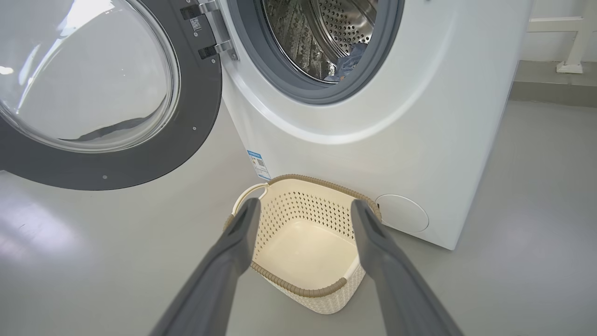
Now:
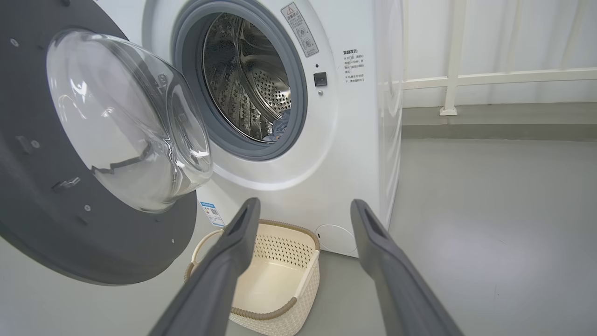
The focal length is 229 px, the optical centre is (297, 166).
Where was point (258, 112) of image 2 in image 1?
[320, 49]
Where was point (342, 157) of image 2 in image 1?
[440, 104]
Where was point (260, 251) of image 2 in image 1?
[305, 212]
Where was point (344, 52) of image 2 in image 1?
out of view
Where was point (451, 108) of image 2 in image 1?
[576, 63]
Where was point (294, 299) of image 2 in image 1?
[343, 280]
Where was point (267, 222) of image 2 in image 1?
[318, 181]
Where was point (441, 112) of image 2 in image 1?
[559, 68]
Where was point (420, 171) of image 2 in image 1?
[519, 143]
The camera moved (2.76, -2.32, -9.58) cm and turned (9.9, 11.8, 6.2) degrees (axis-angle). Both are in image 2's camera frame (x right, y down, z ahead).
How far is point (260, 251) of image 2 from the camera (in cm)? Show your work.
Match in image 1: (305, 212)
Lens distortion: small
With the camera's turn undone = (305, 212) rotated by (-9.9, -11.8, -6.2) degrees = (264, 257)
Parallax in y = 257 - 251 = 6 px, too small to triangulate
Depth ≈ 61.5 cm
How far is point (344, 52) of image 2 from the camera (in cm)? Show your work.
Match in image 1: out of view, so can't triangulate
Depth ≈ 32.1 cm
